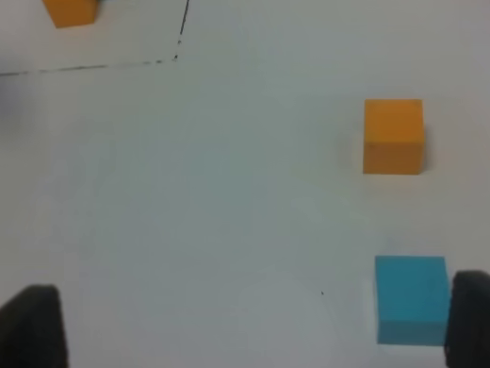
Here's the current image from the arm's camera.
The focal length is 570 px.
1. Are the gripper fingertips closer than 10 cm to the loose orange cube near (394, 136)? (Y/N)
N
